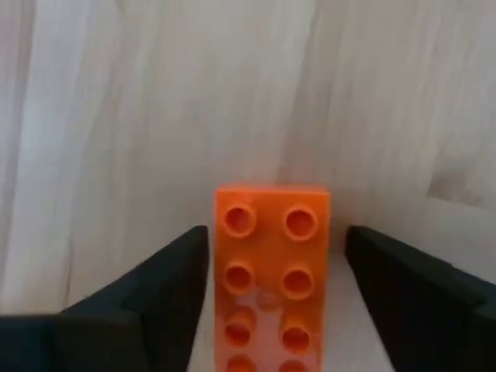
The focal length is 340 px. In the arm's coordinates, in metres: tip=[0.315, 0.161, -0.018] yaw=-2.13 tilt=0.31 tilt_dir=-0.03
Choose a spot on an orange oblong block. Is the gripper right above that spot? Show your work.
Orange oblong block: pixel (272, 274)
Where the gripper would land: (282, 243)
Offset right in the picture ≈ -0.001 m
Offset up in the picture ≈ 0.001 m
Picture right, in the arm's axes = (cos(yaw), sin(yaw)) = (cos(-2.13), sin(-2.13)) = (-0.531, -0.848)
Picture up, in the arm's axes = (-sin(yaw), cos(yaw)) = (0.848, -0.531)
Move = offset right × picture right + offset up × picture up = -0.001 × (-0.531, -0.848) + 0.001 × (0.848, -0.531) = (0.001, 0.000) m
Target = tip + move = (0.315, 0.161) + (0.001, 0.000) = (0.316, 0.161) m
Distance to move = √(0.001² + 0.000²) = 0.001 m
Lined up (within 0.02 m)? 0.001 < 0.02, so yes
